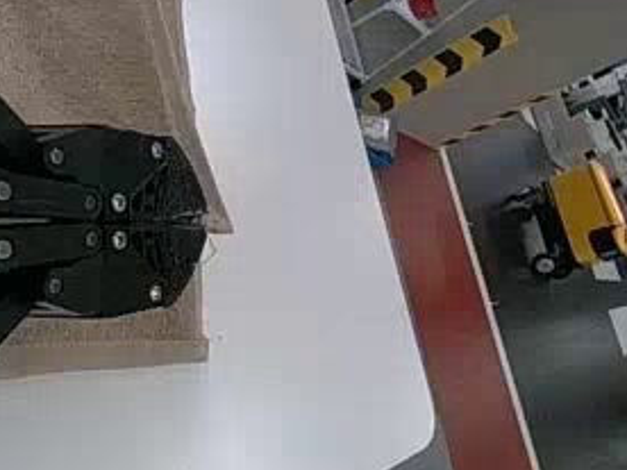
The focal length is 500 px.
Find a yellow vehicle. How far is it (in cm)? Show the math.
Pixel: (569, 214)
Opposite edges: (549, 180), (587, 266)
Span in the image = √((587 - 549)² + (266 - 180)²) = 94 px
Real span ≈ 72.3 cm
Depth = focal length · real span / span in the image = 500 · 72.3 / 94 = 384.6 cm
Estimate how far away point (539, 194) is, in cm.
400.9
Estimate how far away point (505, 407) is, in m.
2.665
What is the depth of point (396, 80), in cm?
235.4
